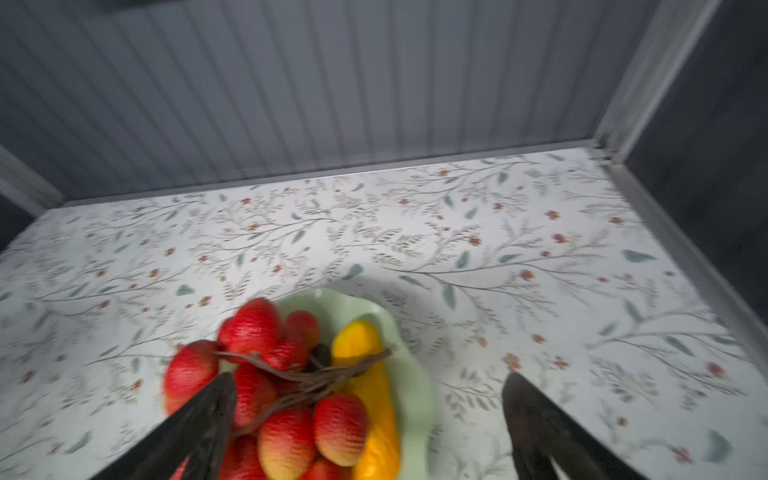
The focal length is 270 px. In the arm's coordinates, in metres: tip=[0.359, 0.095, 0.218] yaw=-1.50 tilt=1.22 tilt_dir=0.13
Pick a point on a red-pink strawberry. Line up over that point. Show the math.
Red-pink strawberry: pixel (340, 411)
Where the gripper would land: (398, 447)
Gap right in the picture ≈ -0.034 m
Gap up in the picture ≈ 0.013 m
Picture right, in the arm's axes = (cos(yaw), sin(yaw)) = (cos(-1.50), sin(-1.50)) = (0.071, -0.997)
Picture up, in the arm's axes = (-sin(yaw), cos(yaw)) = (0.997, 0.071)
Move = gap right * picture right + gap up * picture up = -0.034 * (0.071, -0.997) + 0.013 * (0.997, 0.071) = (0.011, 0.035) m
New position = tip + move = (0.359, 0.095) + (0.011, 0.035) = (0.370, 0.130) m
Distance to move = sqrt(0.011^2 + 0.035^2) = 0.037 m
Lined up to begin with (within 0.02 m)? 0.037 >= 0.02, so no
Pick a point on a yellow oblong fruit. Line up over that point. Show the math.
Yellow oblong fruit: pixel (356, 342)
Where the gripper would land: (398, 447)
Gap right in the picture ≈ -0.032 m
Gap up in the picture ≈ 0.072 m
Picture right, in the arm's axes = (cos(yaw), sin(yaw)) = (cos(-1.50), sin(-1.50)) = (0.071, -0.997)
Picture up, in the arm's axes = (-sin(yaw), cos(yaw)) = (0.997, 0.071)
Move = gap right * picture right + gap up * picture up = -0.032 * (0.071, -0.997) + 0.072 * (0.997, 0.071) = (0.070, 0.037) m
New position = tip + move = (0.359, 0.095) + (0.070, 0.037) = (0.429, 0.132) m
Distance to move = sqrt(0.070^2 + 0.037^2) = 0.079 m
Lined up to begin with (within 0.02 m)? 0.079 >= 0.02, so no
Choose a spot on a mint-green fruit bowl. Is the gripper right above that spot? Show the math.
Mint-green fruit bowl: pixel (337, 309)
Where the gripper would land: (398, 447)
Gap right in the picture ≈ -0.057 m
Gap up in the picture ≈ 0.114 m
Picture right, in the arm's axes = (cos(yaw), sin(yaw)) = (cos(-1.50), sin(-1.50)) = (0.071, -0.997)
Picture up, in the arm's axes = (-sin(yaw), cos(yaw)) = (0.997, 0.071)
Move = gap right * picture right + gap up * picture up = -0.057 * (0.071, -0.997) + 0.114 * (0.997, 0.071) = (0.110, 0.065) m
New position = tip + move = (0.359, 0.095) + (0.110, 0.065) = (0.469, 0.160) m
Distance to move = sqrt(0.110^2 + 0.065^2) = 0.128 m
Lined up (within 0.02 m)? 0.128 >= 0.02, so no
